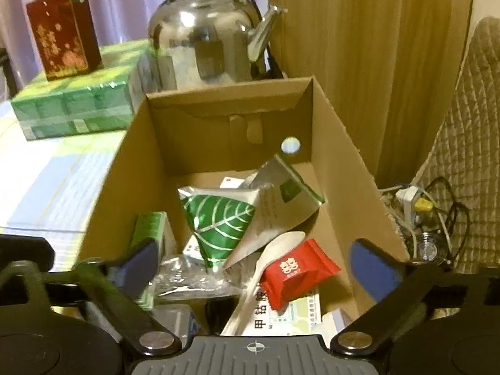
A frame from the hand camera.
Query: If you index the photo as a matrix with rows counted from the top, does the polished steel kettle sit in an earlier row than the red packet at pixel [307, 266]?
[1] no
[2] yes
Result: 2
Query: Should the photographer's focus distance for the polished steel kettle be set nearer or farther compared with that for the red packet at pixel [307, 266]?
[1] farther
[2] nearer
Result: 1
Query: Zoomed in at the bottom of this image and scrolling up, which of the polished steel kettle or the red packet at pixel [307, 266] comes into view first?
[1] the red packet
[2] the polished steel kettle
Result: 1
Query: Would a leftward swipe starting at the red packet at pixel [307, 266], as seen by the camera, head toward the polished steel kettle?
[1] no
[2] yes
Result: 2
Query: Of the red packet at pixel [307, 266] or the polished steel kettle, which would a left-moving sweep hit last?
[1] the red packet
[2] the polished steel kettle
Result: 2
